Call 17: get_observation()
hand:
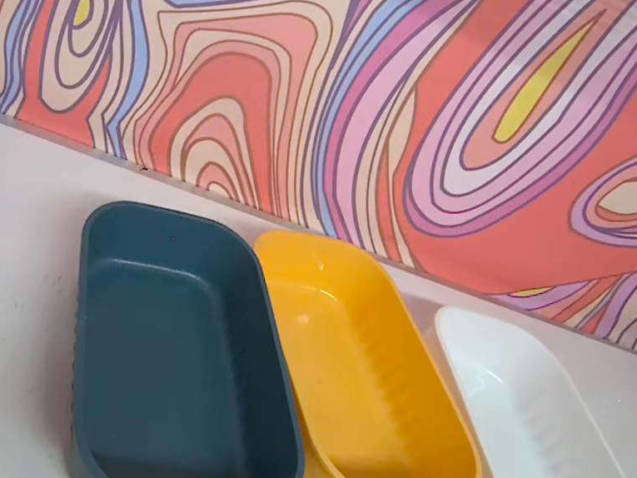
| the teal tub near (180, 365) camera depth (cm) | 46.7 |
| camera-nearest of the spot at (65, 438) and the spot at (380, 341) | spot at (65, 438) |
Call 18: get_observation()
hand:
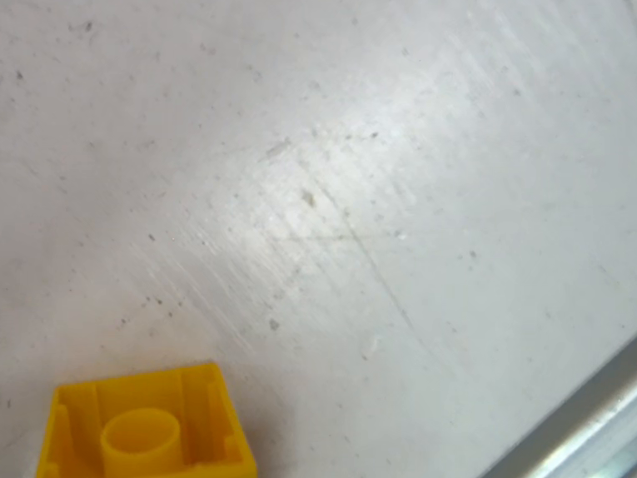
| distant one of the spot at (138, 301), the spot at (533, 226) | spot at (533, 226) |
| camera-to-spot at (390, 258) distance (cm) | 11.4 |
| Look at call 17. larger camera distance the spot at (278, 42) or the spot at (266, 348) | spot at (278, 42) |
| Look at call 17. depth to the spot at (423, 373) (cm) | 56.2 |
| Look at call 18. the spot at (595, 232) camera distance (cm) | 12.7 |
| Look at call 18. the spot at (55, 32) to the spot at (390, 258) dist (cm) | 7.2 |
